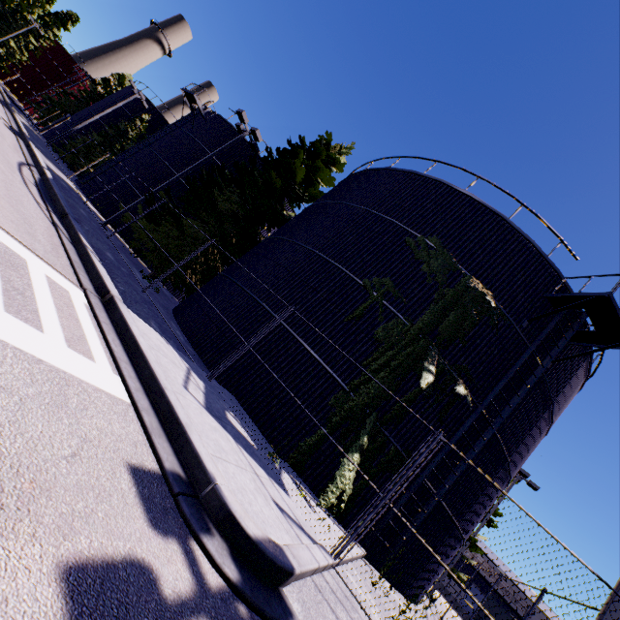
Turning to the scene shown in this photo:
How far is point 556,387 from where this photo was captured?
491 inches

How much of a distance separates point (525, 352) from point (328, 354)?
7381mm

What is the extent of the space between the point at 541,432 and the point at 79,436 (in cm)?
1617

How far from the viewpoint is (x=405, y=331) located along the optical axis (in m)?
10.6

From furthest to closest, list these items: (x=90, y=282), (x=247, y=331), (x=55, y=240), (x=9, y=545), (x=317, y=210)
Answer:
1. (x=317, y=210)
2. (x=247, y=331)
3. (x=55, y=240)
4. (x=90, y=282)
5. (x=9, y=545)

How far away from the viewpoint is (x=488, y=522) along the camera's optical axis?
70.4ft

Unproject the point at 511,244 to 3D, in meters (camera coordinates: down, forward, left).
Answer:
(-2.52, 11.94, -7.78)

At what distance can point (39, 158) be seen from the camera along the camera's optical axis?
12625 mm

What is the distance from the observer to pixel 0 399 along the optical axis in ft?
6.97

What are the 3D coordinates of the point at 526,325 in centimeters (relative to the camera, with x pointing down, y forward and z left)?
(56, 1148, -802)

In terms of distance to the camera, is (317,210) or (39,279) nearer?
(39,279)

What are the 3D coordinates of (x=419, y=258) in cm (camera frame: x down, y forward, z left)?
(-194, 1159, -411)

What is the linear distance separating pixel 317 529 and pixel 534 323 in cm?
1062

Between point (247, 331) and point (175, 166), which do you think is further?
point (175, 166)

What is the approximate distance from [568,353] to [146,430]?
15.0 meters

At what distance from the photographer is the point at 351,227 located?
13055mm

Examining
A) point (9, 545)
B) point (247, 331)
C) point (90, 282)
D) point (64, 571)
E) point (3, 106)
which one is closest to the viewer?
point (9, 545)

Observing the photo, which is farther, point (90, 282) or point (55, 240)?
point (55, 240)

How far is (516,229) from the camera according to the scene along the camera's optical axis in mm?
12086

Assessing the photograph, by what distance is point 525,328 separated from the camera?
11461mm

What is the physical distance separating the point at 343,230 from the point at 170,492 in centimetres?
1160

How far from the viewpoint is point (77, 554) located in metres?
1.77

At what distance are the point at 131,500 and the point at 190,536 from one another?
0.72m
